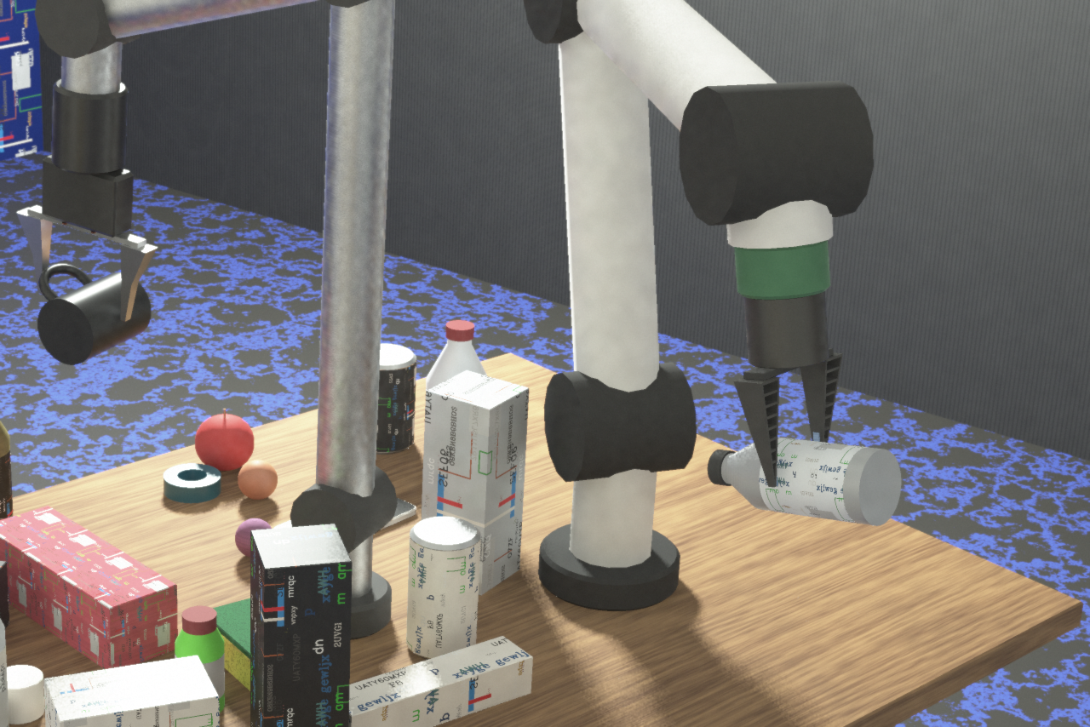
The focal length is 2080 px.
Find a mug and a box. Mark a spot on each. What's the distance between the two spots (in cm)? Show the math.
Mug: pixel (87, 316), depth ≈ 197.0 cm
Box: pixel (87, 590), depth ≈ 189.2 cm
Gap across the image ≈ 25.2 cm
Depth gap = 197.0 - 189.2 = 7.8 cm
Distance = √(gap across the image² + depth gap²) = √(25.2² + 7.8²) = 26.4 cm
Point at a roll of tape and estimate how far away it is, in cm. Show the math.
Location: (192, 483)
Edge pixels: (163, 483), (220, 483)
Span in pixels = 220 - 163 = 57 px
Physical span ≈ 6.0 cm
Depth = focal length × physical span / span in pixels = 2080 × 6.0 / 57 = 218.9 cm
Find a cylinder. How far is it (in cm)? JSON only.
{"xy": [25, 694], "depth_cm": 179.2}
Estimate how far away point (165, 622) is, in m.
1.916
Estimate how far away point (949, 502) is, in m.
4.196
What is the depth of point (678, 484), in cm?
233.7
